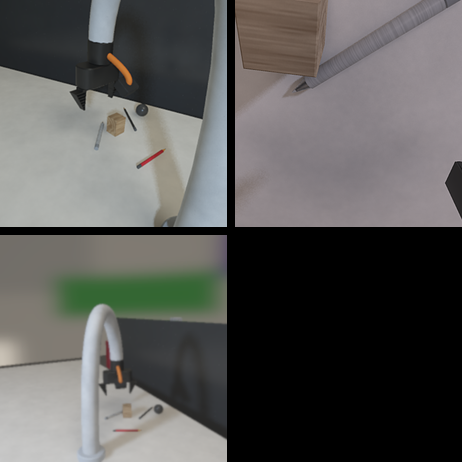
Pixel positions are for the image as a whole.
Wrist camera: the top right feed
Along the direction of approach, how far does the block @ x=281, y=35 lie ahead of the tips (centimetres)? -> about 3.4 centimetres
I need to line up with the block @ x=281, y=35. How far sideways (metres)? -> left by 0.026 metres
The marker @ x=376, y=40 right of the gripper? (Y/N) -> Y
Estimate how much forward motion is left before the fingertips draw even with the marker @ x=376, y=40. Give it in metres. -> about 0.074 metres
